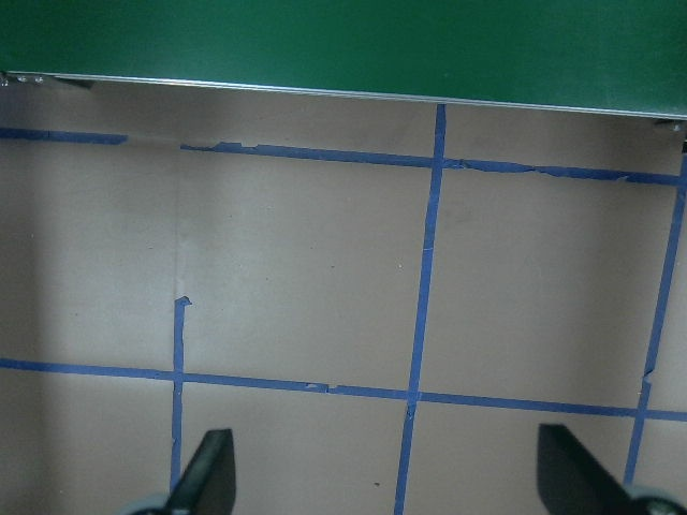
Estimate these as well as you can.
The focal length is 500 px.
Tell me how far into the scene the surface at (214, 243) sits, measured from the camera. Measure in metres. I'd estimate 0.50 metres.
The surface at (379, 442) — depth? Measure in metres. Approximately 0.53 metres.
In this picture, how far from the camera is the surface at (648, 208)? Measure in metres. The surface at (648, 208) sits about 0.48 metres away.
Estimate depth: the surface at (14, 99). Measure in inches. I'd estimate 19 inches.
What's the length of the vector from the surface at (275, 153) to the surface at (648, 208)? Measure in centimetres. roughly 37 centimetres
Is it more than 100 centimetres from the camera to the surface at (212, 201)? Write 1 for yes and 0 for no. 0
